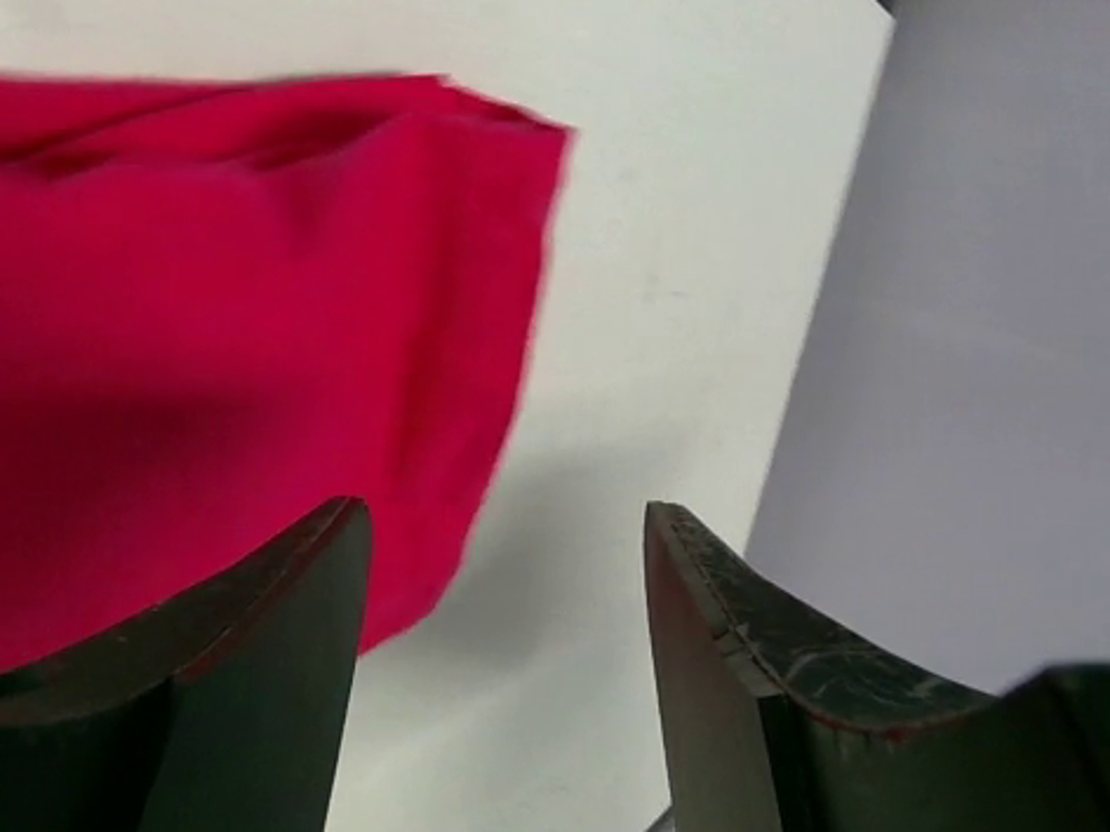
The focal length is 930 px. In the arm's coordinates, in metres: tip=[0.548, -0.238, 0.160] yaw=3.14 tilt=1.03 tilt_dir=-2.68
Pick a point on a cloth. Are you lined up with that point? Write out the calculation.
Cloth: pixel (123, 323)
Spot straight below the gripper: (106, 366)
Error right in the picture ≈ 0.006 m
Error up in the picture ≈ 0.008 m
Picture right, in the arm's axes = (cos(yaw), sin(yaw)) = (cos(3.14), sin(3.14)) = (-1.000, 0.002)
Picture up, in the arm's axes = (-sin(yaw), cos(yaw)) = (-0.002, -1.000)
Move = error right · picture right + error up · picture up = 0.006 · (-1.000, 0.002) + 0.008 · (-0.002, -1.000) = (-0.006, -0.008) m
Goal = tip + move = (0.548, -0.238) + (-0.006, -0.008) = (0.542, -0.246) m
Distance to move = √((-0.006)² + (-0.008)²) = 0.010 m
Lined up (within 0.02 m)? 0.010 < 0.02, so yes
